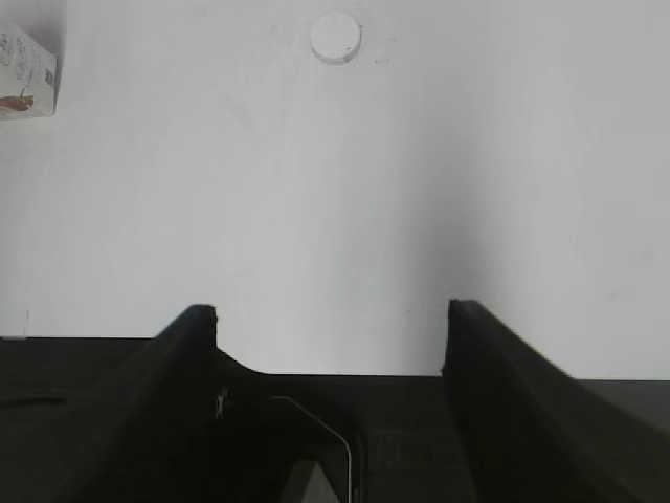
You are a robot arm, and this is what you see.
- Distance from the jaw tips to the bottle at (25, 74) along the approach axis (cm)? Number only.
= 29.5
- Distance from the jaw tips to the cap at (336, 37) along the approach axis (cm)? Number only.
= 32.4
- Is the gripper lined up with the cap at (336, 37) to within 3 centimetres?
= No.
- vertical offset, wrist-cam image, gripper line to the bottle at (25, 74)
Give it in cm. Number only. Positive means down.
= -2.2
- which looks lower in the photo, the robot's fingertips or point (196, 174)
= The robot's fingertips.
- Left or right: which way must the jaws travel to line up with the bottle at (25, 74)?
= left
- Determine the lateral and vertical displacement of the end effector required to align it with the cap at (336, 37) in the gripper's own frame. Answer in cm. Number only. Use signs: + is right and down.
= (0.9, -4.5)
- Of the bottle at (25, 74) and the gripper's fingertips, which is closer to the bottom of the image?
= The gripper's fingertips.
